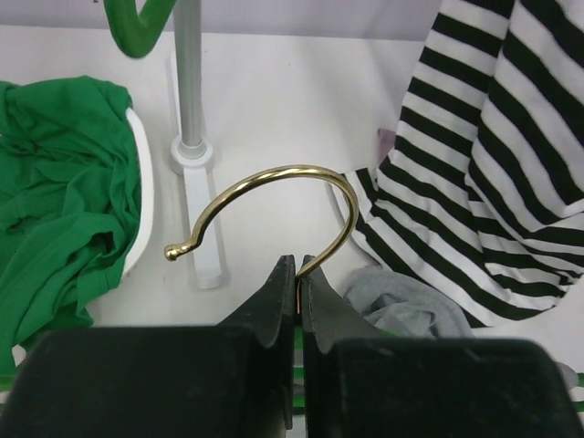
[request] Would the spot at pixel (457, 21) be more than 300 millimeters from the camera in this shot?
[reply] yes
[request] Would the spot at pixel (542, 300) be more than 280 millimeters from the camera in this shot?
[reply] yes
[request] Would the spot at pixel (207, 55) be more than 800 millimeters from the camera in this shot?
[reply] no
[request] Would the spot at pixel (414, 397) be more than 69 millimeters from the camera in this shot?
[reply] no
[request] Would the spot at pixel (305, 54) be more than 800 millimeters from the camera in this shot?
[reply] no
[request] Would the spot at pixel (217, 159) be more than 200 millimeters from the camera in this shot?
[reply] yes
